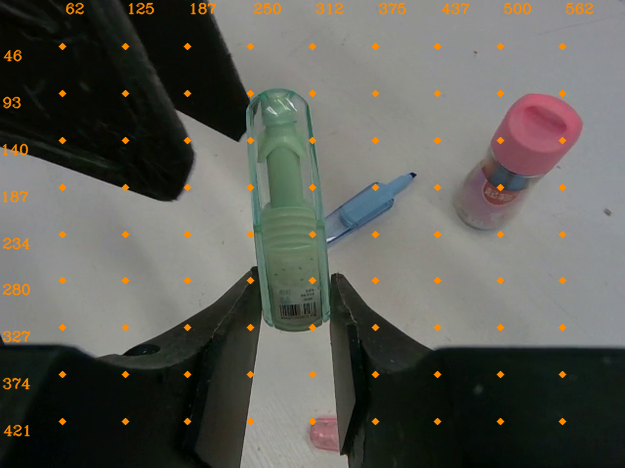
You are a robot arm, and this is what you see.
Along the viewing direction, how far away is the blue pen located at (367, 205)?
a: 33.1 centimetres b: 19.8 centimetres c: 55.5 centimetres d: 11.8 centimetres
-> a
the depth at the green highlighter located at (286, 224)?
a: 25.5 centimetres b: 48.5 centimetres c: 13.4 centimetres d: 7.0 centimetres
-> c
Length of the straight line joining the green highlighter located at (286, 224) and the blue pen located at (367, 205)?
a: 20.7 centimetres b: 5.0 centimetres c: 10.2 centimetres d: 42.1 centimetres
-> a
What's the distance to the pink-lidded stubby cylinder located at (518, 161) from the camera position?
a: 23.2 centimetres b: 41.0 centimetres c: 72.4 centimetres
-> a
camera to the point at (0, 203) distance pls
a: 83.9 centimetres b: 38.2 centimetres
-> b
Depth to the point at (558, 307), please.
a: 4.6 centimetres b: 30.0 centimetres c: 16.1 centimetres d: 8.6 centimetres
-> b
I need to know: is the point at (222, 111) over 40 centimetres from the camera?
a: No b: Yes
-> a
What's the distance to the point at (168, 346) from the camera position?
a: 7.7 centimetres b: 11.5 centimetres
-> a
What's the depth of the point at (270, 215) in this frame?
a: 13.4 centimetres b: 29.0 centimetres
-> a
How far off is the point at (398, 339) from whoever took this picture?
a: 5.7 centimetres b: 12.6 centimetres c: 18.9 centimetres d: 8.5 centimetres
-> d
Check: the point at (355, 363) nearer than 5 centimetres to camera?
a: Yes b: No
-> b
